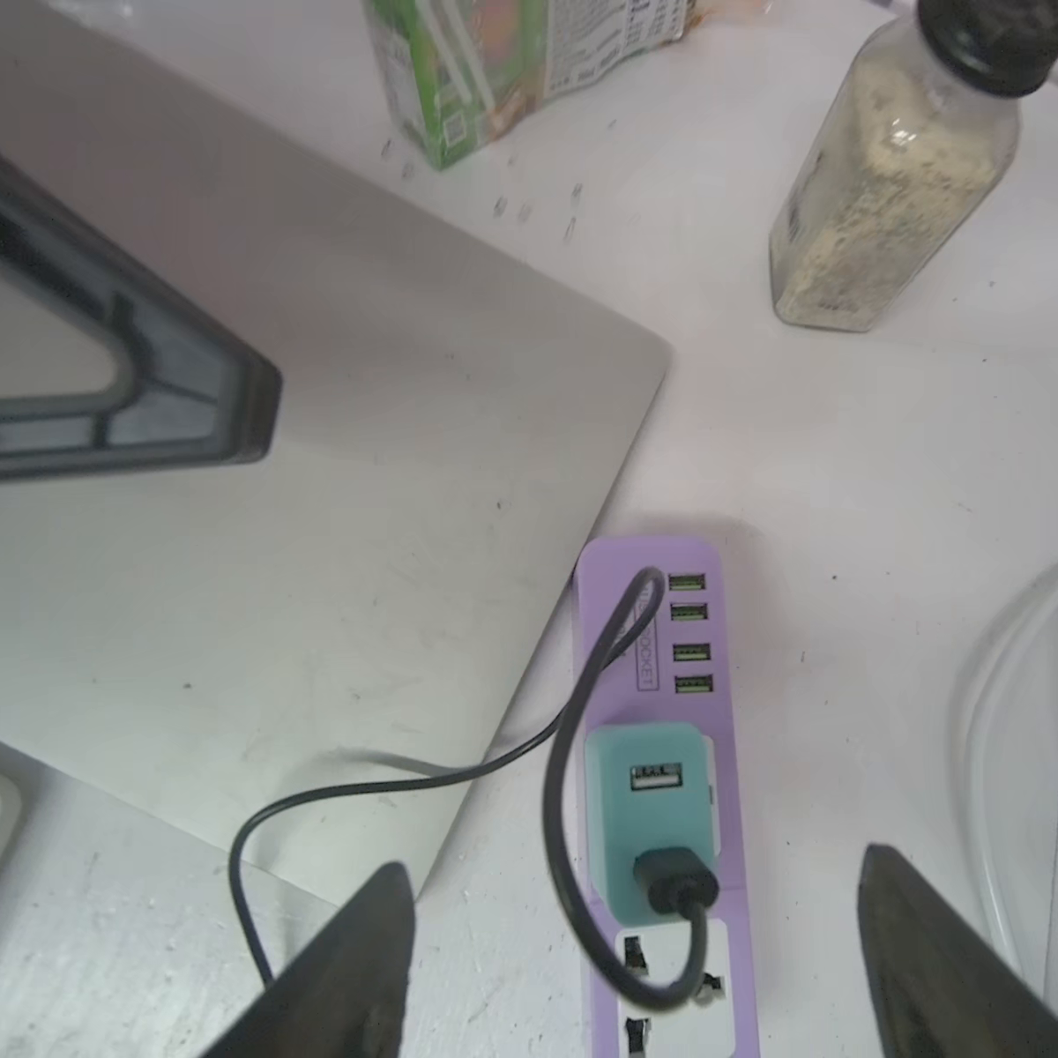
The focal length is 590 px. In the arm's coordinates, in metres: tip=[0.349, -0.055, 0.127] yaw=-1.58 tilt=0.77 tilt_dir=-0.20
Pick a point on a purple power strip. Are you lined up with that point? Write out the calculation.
Purple power strip: at (607, 706)
Where the gripper would land if lowered vertically: (542, 807)
Gap right in the picture ≈ 0.017 m
Gap up in the picture ≈ 0.031 m
Picture right, in the arm's axes = (cos(yaw), sin(yaw)) = (cos(-1.58), sin(-1.58)) = (-0.009, -1.000)
Picture up, in the arm's axes = (-sin(yaw), cos(yaw)) = (1.000, -0.009)
Move = gap right × picture right + gap up × picture up = 0.017 × (-0.009, -1.000) + 0.031 × (1.000, -0.009) = (0.031, -0.017) m
Target = tip + move = (0.349, -0.055) + (0.031, -0.017) = (0.380, -0.072) m
Distance to move = √(0.031² + (-0.017)²) = 0.035 m
Lined up (within 0.02 m)? 0.035 ≥ 0.02, so no
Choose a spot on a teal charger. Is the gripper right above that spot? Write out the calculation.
Teal charger: at (650, 809)
Where the gripper would land if lowered vertically: (542, 807)
Gap right in the picture ≈ 0.024 m
Gap up in the picture ≈ 0.004 m
Picture right, in the arm's axes = (cos(yaw), sin(yaw)) = (cos(-1.58), sin(-1.58)) = (-0.009, -1.000)
Picture up, in the arm's axes = (-sin(yaw), cos(yaw)) = (1.000, -0.009)
Move = gap right × picture right + gap up × picture up = 0.024 × (-0.009, -1.000) + 0.004 × (1.000, -0.009) = (0.004, -0.024) m
Target = tip + move = (0.349, -0.055) + (0.004, -0.024) = (0.353, -0.079) m
Distance to move = √(0.004² + (-0.024)²) = 0.024 m
Lined up (within 0.02 m)? 0.024 ≥ 0.02, so no
